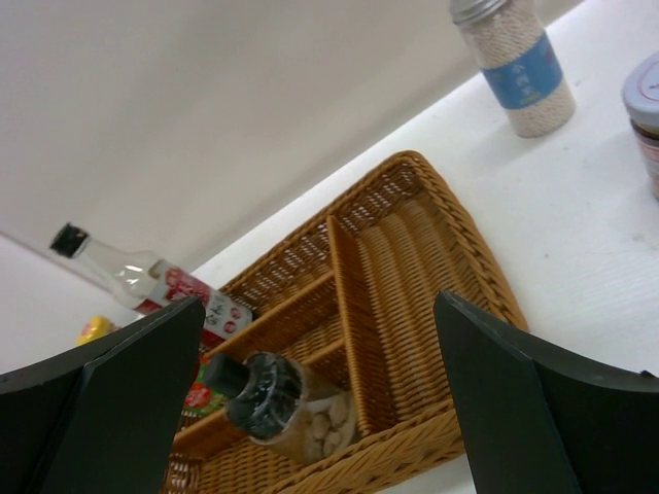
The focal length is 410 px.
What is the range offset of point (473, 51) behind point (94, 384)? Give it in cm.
28.5
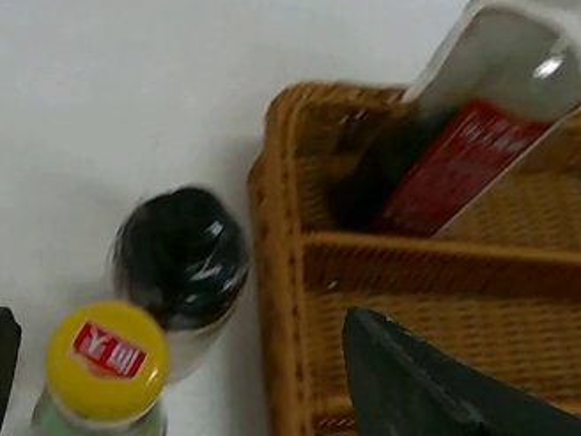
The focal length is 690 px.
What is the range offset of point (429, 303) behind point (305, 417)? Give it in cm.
10.8
